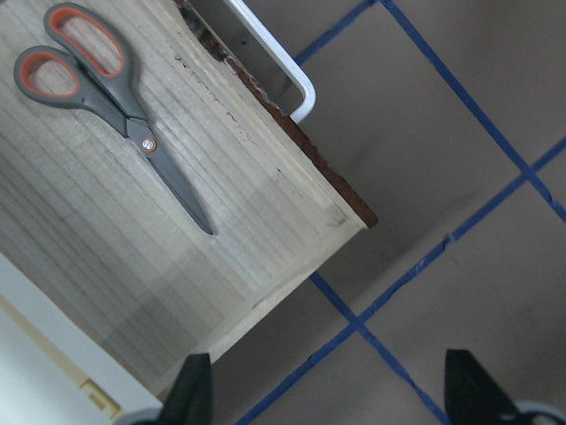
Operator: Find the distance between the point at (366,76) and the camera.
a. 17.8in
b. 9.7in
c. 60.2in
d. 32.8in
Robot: a
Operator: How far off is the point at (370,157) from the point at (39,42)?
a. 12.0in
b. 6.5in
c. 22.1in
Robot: a
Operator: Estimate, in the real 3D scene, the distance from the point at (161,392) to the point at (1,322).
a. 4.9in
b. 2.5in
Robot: a
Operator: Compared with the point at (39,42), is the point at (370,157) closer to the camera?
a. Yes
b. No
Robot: b
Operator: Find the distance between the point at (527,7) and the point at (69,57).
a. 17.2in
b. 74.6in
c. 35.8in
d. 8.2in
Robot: a
